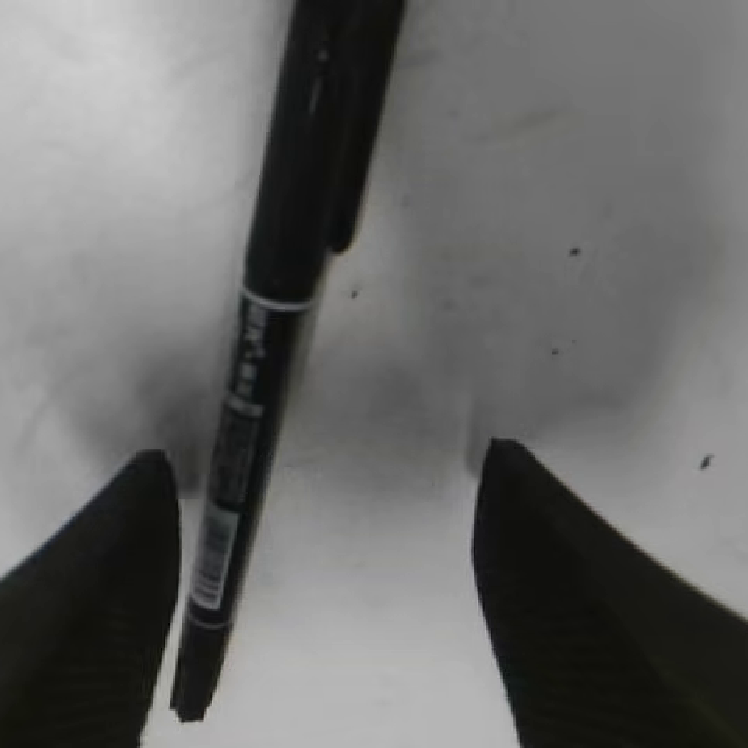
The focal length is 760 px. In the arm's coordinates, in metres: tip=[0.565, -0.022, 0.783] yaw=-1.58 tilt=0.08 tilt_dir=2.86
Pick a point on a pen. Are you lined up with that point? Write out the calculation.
Pen: pixel (281, 359)
Where the gripper would land: (330, 466)
Gap right in the image ≈ -0.007 m
Gap up in the image ≈ 0.025 m
Image right, in the arm's axes = (cos(yaw), sin(yaw)) = (cos(-1.58), sin(-1.58)) = (-0.009, -1.000)
Image up, in the arm's axes = (-sin(yaw), cos(yaw)) = (1.000, -0.009)
Move = gap right · image right + gap up · image up = -0.007 · (-0.009, -1.000) + 0.025 · (1.000, -0.009) = (0.025, 0.007) m
Goal = tip + move = (0.565, -0.022) + (0.025, 0.007) = (0.590, -0.015) m
Length of the move = √(0.025² + 0.007²) = 0.026 m
Lined up (within 0.02 m)? 0.026 ≥ 0.02, so no
